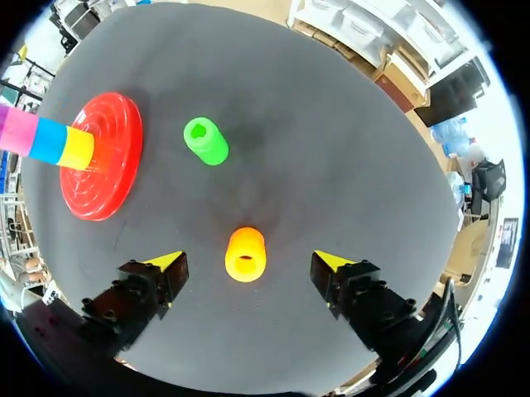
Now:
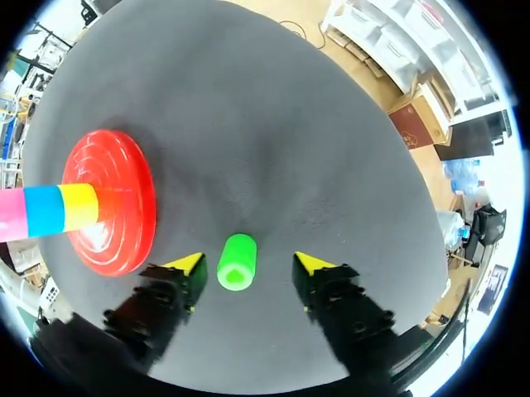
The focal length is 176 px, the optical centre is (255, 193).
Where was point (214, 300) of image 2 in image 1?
[193, 220]
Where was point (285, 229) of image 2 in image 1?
[252, 128]
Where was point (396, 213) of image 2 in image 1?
[365, 116]
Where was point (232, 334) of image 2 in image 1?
[220, 272]
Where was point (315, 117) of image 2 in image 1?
[264, 53]
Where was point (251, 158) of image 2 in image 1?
[217, 83]
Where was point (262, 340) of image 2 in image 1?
[257, 278]
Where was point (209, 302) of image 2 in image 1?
[188, 224]
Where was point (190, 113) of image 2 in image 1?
[171, 69]
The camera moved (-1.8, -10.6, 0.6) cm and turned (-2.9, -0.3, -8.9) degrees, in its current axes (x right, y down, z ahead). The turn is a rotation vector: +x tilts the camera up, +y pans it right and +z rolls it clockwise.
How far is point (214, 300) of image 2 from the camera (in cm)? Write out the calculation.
In image 1: (193, 220)
Lens distortion: too large to triangulate
Depth by eye ≈ 15.8 cm
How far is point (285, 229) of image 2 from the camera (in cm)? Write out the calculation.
In image 1: (252, 128)
Lens distortion: small
Without the rotation = (252, 128) rotated by (2.9, 0.3, 8.9) degrees = (264, 118)
Disparity in y = 118 - 229 = -111 px
Pixels from centre = 118 - 193 = -75 px
Depth = (focal length * move down - pixels from centre * move ahead) / disparity = (176 * (-10.6) - (-75) * 0.6) / (-111) = (-1865.6 - (-45)) / (-111) = -1820.6 / (-111) = 16.4 cm
